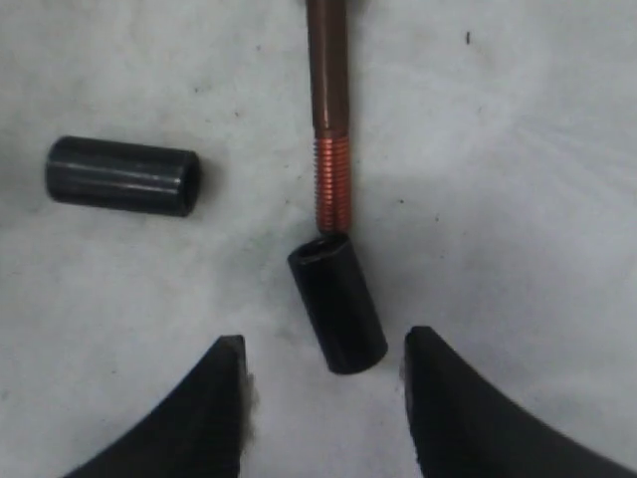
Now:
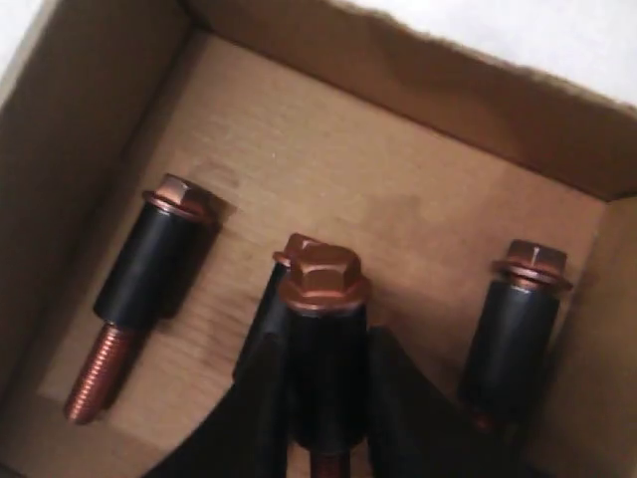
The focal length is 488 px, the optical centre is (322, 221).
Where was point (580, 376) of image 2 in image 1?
out of view
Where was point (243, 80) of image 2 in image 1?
out of view
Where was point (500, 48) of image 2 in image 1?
out of view
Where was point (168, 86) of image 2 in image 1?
out of view
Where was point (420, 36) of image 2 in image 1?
out of view
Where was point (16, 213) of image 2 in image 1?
out of view
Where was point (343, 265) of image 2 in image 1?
moved
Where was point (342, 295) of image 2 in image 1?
moved
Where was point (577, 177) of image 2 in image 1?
out of view
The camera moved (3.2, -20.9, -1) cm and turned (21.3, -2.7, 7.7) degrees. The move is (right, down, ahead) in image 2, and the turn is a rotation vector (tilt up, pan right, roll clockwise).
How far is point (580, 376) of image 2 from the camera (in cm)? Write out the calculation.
Match in image 1: out of view, so can't triangulate
Depth by eye ≈ 13.1 cm
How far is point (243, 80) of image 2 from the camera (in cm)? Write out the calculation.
Match in image 1: out of view, so can't triangulate
Depth by eye ≈ 16.6 cm
